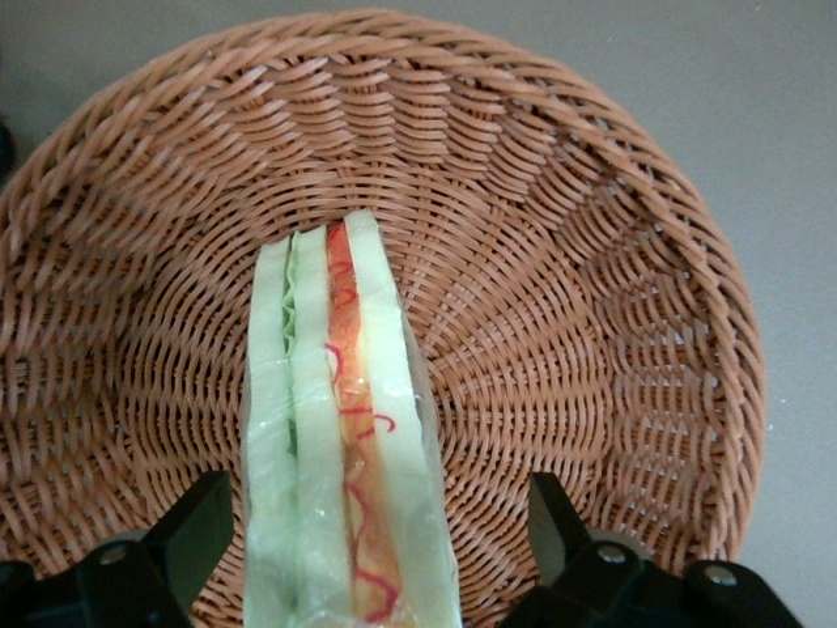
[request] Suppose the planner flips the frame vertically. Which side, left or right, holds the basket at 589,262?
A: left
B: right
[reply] B
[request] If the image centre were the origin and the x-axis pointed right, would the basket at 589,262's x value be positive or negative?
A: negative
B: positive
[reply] B
